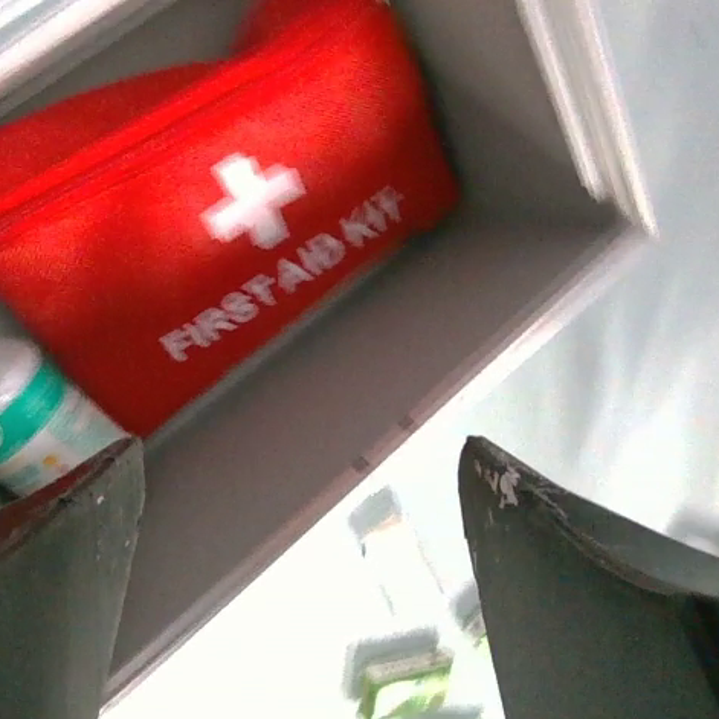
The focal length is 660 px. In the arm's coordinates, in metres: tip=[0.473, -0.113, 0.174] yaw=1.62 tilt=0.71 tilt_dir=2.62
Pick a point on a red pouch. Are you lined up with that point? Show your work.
Red pouch: pixel (161, 212)
Going straight down, the gripper lands at: (173, 337)
Gap right in the image ≈ -0.004 m
Gap up in the image ≈ 0.048 m
Image right, in the arm's axes = (cos(yaw), sin(yaw)) = (cos(1.62), sin(1.62)) = (-0.049, 0.999)
Image up, in the arm's axes = (-sin(yaw), cos(yaw)) = (-0.999, -0.049)
Move = gap right * image right + gap up * image up = -0.004 * (-0.049, 0.999) + 0.048 * (-0.999, -0.049) = (-0.048, -0.006) m
New position = tip + move = (0.473, -0.113) + (-0.048, -0.006) = (0.425, -0.119) m
Length of the move = sqrt((-0.048)^2 + (-0.006)^2) = 0.048 m
Lined up (within 0.02 m)? 0.048 >= 0.02, so no
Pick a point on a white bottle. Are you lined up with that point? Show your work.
White bottle: pixel (3, 405)
Going straight down, the gripper lands at: (173, 337)
Gap right in the image ≈ -0.063 m
Gap up in the image ≈ -0.015 m
Image right, in the arm's axes = (cos(yaw), sin(yaw)) = (cos(1.62), sin(1.62)) = (-0.049, 0.999)
Image up, in the arm's axes = (-sin(yaw), cos(yaw)) = (-0.999, -0.049)
Move = gap right * image right + gap up * image up = -0.063 * (-0.049, 0.999) + (-0.015) * (-0.999, -0.049) = (0.018, -0.062) m
New position = tip + move = (0.473, -0.113) + (0.018, -0.062) = (0.491, -0.175) m
Length of the move = sqrt(0.018^2 + (-0.062)^2) = 0.065 m
Lined up (within 0.02 m)? 0.065 >= 0.02, so no
